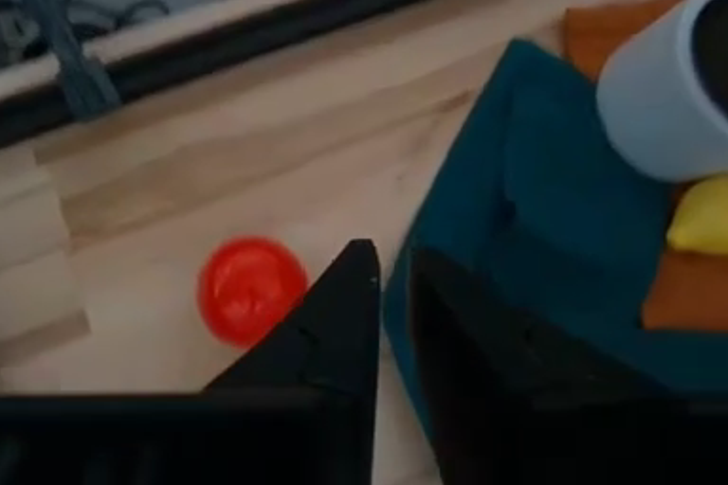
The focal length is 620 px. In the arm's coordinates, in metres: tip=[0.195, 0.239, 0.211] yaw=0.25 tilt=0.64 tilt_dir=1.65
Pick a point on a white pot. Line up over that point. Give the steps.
White pot: pixel (672, 133)
Spot straight below the gripper: (305, 323)
Offset right in the image ≈ 0.192 m
Offset up in the image ≈ 0.097 m
Image right, in the arm's axes = (cos(yaw), sin(yaw)) = (cos(0.25), sin(0.25)) = (0.969, 0.247)
Image up, in the arm's axes = (-sin(yaw), cos(yaw)) = (-0.247, 0.969)
Move = offset right × image right + offset up × image up = 0.192 × (0.969, 0.247) + 0.097 × (-0.247, 0.969) = (0.162, 0.141) m
Target = tip + move = (0.195, 0.239) + (0.162, 0.141) = (0.357, 0.380) m
Distance to move = √(0.162² + 0.141²) = 0.215 m
Lined up before moving (within 0.02 m)? 0.215 ≥ 0.02, so no
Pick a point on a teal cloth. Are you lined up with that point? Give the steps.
Teal cloth: pixel (543, 213)
Spot straight below the gripper: (305, 323)
Offset right in the image ≈ 0.131 m
Offset up in the image ≈ 0.059 m
Image right, in the arm's axes = (cos(yaw), sin(yaw)) = (cos(0.25), sin(0.25)) = (0.969, 0.247)
Image up, in the arm's axes = (-sin(yaw), cos(yaw)) = (-0.247, 0.969)
Move = offset right × image right + offset up × image up = 0.131 × (0.969, 0.247) + 0.059 × (-0.247, 0.969) = (0.112, 0.090) m
Target = tip + move = (0.195, 0.239) + (0.112, 0.090) = (0.307, 0.329) m
Distance to move = √(0.112² + 0.090²) = 0.144 m
Lined up (within 0.02 m)? 0.144 ≥ 0.02, so no
